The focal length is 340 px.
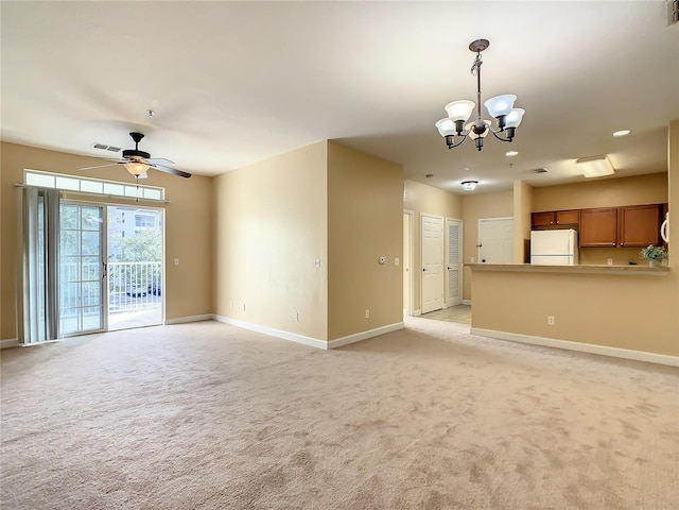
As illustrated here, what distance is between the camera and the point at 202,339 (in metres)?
5.20

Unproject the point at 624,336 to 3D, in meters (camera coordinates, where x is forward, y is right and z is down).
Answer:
(4.24, 3.54, 1.01)

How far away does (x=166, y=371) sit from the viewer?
3.77 metres

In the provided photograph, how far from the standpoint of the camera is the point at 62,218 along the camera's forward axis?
518 centimetres

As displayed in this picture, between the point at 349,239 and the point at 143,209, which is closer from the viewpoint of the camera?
the point at 349,239

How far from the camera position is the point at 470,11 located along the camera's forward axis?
2092 millimetres

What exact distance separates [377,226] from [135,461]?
13.5 feet

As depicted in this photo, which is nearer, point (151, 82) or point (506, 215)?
point (151, 82)

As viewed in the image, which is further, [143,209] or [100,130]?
[143,209]

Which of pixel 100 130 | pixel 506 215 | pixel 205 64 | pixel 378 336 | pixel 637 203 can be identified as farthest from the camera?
pixel 506 215

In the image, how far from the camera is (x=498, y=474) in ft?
6.44

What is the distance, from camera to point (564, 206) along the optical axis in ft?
23.2

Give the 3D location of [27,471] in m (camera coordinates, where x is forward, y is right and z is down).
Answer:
(2.02, -1.85, 1.28)

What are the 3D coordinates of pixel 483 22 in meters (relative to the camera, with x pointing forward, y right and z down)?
(2.20, 0.93, -1.49)

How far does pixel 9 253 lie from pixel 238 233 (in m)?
3.11

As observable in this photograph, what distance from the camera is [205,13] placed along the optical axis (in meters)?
2.14

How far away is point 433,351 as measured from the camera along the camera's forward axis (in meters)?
4.48

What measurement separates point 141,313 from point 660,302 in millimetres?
8571

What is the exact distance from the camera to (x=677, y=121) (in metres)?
3.87

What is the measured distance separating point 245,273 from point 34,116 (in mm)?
3383

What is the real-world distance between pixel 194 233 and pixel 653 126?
710cm

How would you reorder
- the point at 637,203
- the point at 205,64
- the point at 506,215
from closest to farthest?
the point at 205,64, the point at 637,203, the point at 506,215

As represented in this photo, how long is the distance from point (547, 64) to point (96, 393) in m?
4.81
